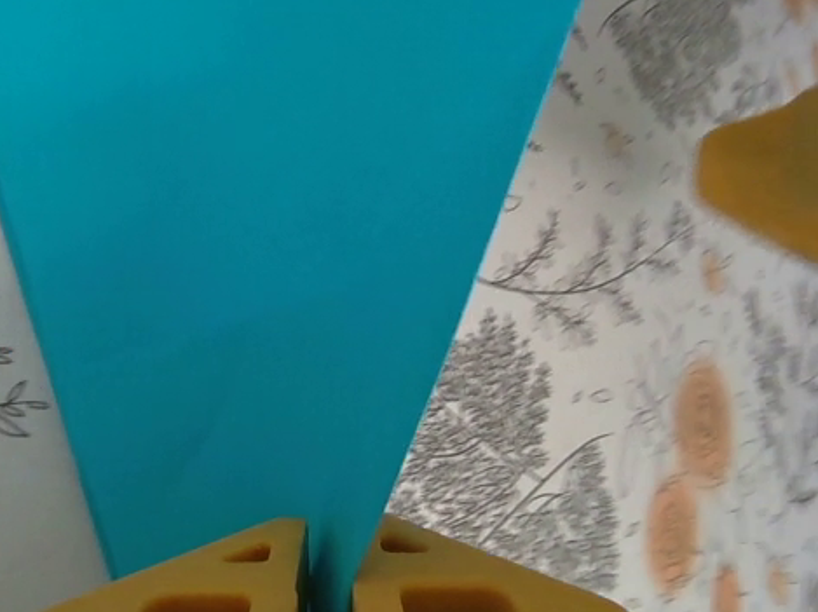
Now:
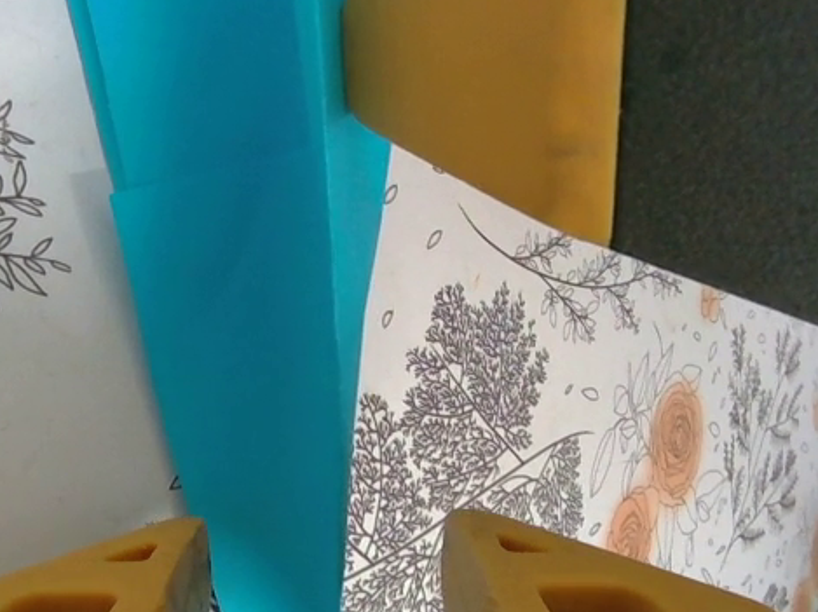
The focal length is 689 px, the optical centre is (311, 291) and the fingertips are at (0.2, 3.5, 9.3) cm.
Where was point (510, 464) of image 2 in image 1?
[529, 486]
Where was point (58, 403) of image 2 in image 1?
[58, 535]
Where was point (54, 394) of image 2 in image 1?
[54, 527]
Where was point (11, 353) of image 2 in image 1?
[4, 498]
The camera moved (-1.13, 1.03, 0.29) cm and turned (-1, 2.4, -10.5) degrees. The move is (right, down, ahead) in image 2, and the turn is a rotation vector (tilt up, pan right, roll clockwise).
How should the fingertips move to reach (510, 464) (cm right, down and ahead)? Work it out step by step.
In image 1: (529, 486)
Lens distortion: small
Corrected for the turn = (529, 486) rotated by (1, -2.4, 10.5) degrees = (460, 504)
Shift in x = 460 - 510 = -50 px
Pixels from centre = 460 - 311 = 149 px
Depth = (focal length * move right - pixels from centre * move ahead) / shift = (689 * (-1.13) - 149 * 0.29) / (-50) = (-778.57 - 43.21) / (-50) = -821.78 / (-50) = 16.4 cm
Right of the camera = (x - centre x) * depth / focal length = (510 - 311) * 16.4 / 689 = 4.7 cm
Down from the camera = (y - centre y) * depth / focal length = (464 - 291) * 16.4 / 689 = 4.1 cm
Offset = (right, down, depth) - fingertips = (4.7, 4.1, 16.4) - (0.2, 3.5, 9.3) = (4.5, 0.6, 7.1) cm
Between the fingers? no
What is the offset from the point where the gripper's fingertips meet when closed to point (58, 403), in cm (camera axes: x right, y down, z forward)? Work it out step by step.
In image 1: (58, 535)
Lens distortion: small
Corrected for the turn = (58, 535) rotated by (1, -2.4, 10.5) degrees = (-14, 472)
Shift in x = -14 - 58 = -72 px
Pixels from centre = -14 - 311 = -325 px
Depth = (focal length * move right - pixels from centre * move ahead) / shift = (689 * (-1.13) - (-325) * 0.29) / (-72) = (-778.57 - (-94.25)) / (-72) = -684.32 / (-72) = 9.5 cm
Right of the camera = (x - centre x) * depth / focal length = (58 - 311) * 9.5 / 689 = -3.5 cm
Down from the camera = (y - centre y) * depth / focal length = (403 - 291) * 9.5 / 689 = 1.5 cm
Offset = (right, down, depth) - fingertips = (-3.5, 1.5, 9.5) - (0.2, 3.5, 9.3) = (-3.7, -2.0, 0.2) cm
Between the fingers? maybe
